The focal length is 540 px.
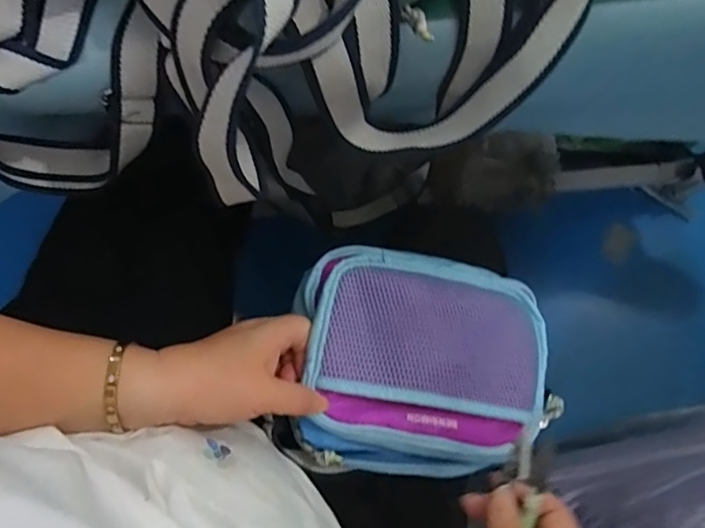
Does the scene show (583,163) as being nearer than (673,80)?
No

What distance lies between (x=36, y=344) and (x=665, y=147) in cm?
103.7

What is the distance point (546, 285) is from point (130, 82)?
87.7 cm

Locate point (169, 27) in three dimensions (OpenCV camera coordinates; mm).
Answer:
(-94, -122, 280)

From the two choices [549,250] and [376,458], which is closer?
[376,458]

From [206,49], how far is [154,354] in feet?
0.611

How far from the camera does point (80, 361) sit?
1.052ft

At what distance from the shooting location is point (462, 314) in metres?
0.433

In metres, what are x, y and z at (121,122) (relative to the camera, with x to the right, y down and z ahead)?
(-0.155, -0.095, 0.366)

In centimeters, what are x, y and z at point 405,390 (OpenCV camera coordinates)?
(3.9, 9.2, 39.6)

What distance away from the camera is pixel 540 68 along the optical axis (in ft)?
1.133

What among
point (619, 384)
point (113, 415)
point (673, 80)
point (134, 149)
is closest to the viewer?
point (113, 415)

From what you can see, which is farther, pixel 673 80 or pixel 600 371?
pixel 600 371

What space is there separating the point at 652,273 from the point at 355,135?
0.898 m

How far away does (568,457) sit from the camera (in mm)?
849

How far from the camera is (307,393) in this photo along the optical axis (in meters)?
0.377

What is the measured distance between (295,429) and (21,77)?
0.297 m

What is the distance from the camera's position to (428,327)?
419 millimetres

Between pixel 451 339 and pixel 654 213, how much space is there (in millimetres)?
829

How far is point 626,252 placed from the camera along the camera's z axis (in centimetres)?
106.3

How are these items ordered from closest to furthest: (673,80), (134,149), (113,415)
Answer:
(113,415)
(134,149)
(673,80)

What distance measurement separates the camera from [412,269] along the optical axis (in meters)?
0.429

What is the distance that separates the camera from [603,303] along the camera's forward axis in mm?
1052
